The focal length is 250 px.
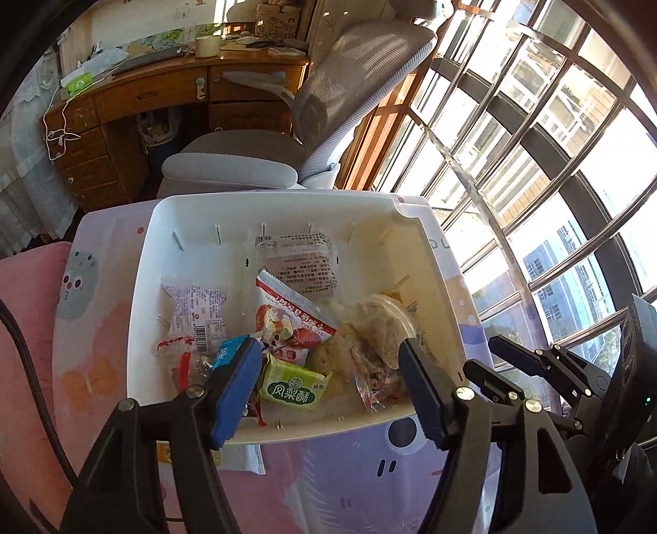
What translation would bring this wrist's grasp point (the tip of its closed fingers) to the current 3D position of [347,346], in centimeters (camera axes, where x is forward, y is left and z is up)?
(12.4, -2.1, -3.5)

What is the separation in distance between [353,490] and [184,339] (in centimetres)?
24.9

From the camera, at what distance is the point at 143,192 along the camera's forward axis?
110.4cm

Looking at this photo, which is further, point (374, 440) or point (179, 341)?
point (374, 440)

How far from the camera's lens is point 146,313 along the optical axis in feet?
0.648

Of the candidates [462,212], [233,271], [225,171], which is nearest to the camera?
[233,271]

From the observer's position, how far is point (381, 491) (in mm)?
216

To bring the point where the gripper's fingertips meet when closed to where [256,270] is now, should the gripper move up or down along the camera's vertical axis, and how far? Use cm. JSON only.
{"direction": "up", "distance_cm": 4.3}

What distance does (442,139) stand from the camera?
514 mm

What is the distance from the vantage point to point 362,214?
1.052ft

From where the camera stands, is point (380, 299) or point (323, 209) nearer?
point (380, 299)

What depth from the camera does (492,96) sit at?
32.9 cm

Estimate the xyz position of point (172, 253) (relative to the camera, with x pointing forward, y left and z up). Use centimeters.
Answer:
(27.6, 19.5, 3.2)

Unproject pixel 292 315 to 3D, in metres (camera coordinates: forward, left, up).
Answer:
(0.246, 0.034, -0.036)

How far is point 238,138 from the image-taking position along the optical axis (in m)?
0.735

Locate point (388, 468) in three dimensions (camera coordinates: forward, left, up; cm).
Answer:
(23.2, -7.4, -22.6)

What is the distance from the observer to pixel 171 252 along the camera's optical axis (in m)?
0.272

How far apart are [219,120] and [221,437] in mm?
1032

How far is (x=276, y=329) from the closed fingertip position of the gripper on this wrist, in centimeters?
10.7

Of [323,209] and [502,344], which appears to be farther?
[323,209]

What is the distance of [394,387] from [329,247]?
177 millimetres

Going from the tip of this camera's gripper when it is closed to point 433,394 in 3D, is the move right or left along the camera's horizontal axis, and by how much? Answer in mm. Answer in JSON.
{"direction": "right", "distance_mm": 38}

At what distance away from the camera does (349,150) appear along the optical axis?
80.2cm

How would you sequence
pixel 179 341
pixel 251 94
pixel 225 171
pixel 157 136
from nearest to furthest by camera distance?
pixel 179 341
pixel 225 171
pixel 251 94
pixel 157 136

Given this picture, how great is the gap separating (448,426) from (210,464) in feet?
0.241

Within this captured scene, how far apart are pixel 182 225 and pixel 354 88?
411 mm

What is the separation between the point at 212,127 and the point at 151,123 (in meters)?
0.594
